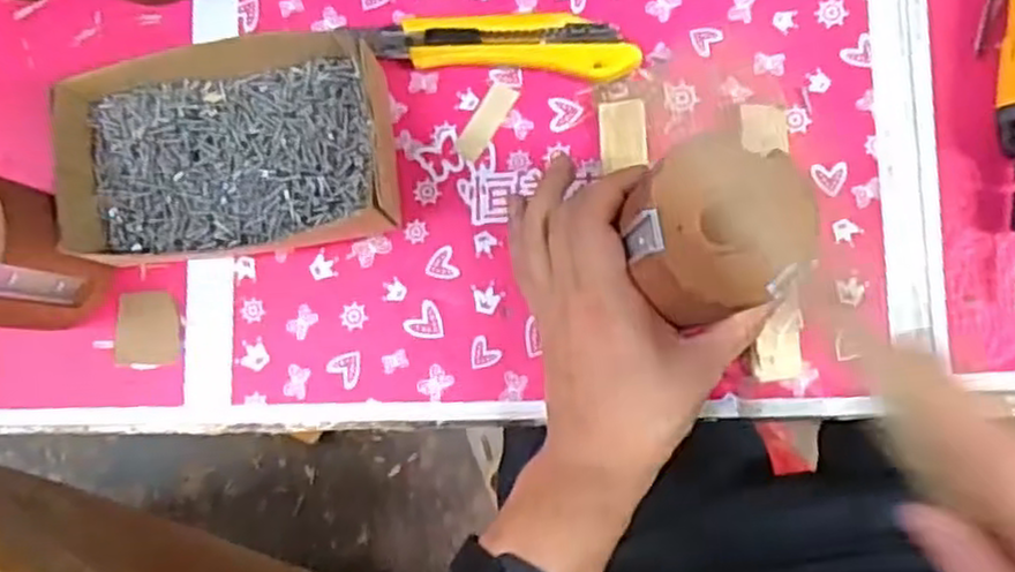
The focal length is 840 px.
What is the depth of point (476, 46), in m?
0.472
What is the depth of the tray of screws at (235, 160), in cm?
47.4
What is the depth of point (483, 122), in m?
0.489
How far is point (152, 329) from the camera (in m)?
0.492
